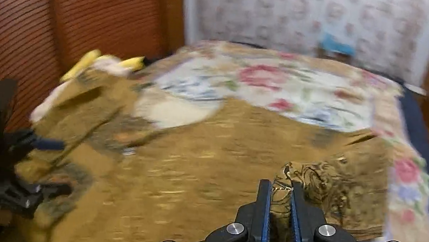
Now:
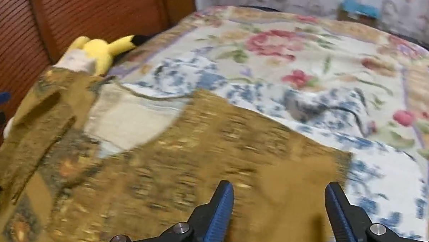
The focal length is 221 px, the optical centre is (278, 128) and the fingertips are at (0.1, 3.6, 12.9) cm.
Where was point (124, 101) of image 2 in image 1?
[167, 99]
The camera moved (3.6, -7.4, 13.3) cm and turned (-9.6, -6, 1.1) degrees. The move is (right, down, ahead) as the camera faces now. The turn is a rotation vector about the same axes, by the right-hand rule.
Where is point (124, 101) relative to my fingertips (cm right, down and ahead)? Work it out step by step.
Match in image 1: (167, 99)
Lens distortion: too large to triangulate
Depth ≈ 23.4 cm
Right of the camera ≈ -20.0 cm
Down from the camera ≈ -3.5 cm
From the fingertips = (right, down, depth) − fingertips = (-20.0, -3.5, 23.4) − (0.1, 3.6, 12.9) = (-20.1, -7.1, 10.5) cm
Between the fingers? no
